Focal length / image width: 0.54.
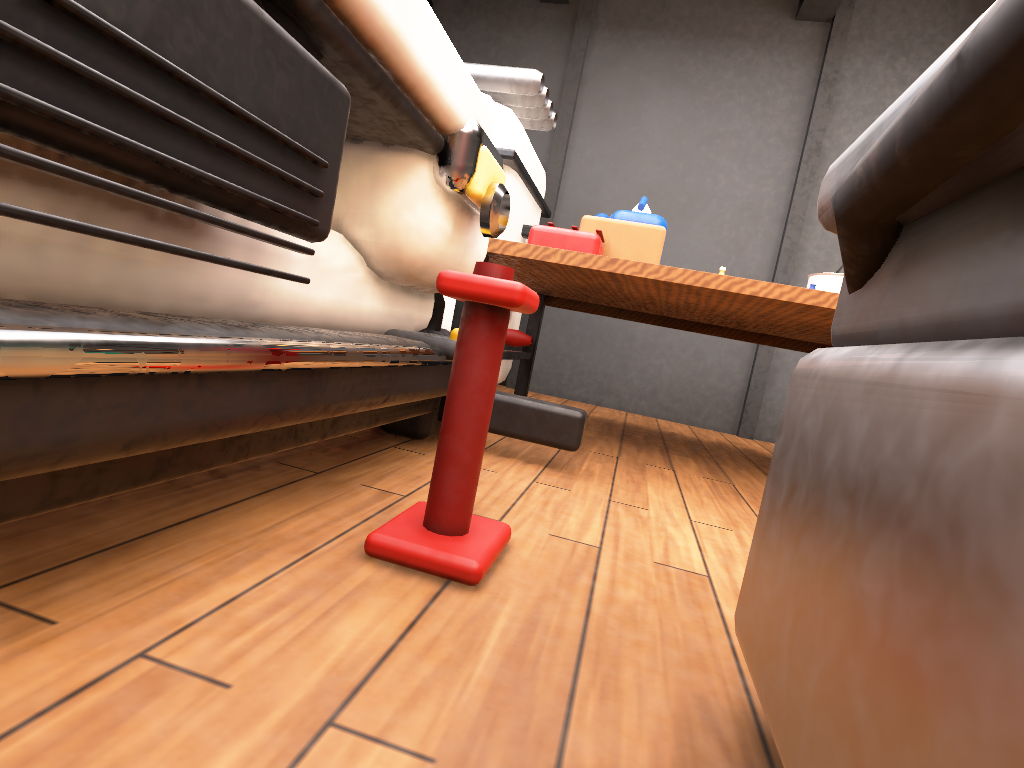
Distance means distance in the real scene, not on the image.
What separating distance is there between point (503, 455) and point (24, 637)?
64.48 inches

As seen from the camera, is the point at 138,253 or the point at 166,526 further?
the point at 166,526

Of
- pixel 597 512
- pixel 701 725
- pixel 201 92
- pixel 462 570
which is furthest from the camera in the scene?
pixel 597 512

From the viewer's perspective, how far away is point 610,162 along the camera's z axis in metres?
4.870

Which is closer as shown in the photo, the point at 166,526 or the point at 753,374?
the point at 166,526

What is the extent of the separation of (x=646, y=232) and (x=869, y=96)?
2.963 m

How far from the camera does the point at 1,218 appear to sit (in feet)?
2.293

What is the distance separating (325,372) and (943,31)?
5533 millimetres

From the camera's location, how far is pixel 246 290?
3.798ft

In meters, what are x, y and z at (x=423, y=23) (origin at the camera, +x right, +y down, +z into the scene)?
(-0.182, -0.742, 1.166)

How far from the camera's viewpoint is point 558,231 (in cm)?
275.6

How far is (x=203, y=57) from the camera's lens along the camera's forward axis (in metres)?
0.727

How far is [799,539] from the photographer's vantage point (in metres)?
0.628

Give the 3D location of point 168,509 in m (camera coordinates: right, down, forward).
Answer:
(-0.685, 0.250, 1.130)

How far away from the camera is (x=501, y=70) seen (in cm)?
331.5

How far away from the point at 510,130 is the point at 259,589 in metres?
3.083

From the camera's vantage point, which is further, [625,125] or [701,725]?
[625,125]

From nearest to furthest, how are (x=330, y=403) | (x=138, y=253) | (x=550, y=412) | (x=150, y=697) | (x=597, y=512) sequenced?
1. (x=150, y=697)
2. (x=138, y=253)
3. (x=330, y=403)
4. (x=597, y=512)
5. (x=550, y=412)

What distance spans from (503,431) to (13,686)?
1643 millimetres

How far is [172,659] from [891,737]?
751 millimetres

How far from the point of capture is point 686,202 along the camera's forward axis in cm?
475.1

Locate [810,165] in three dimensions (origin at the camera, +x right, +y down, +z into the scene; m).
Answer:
(2.348, -1.719, 4.455)

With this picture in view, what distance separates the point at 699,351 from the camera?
15.684ft
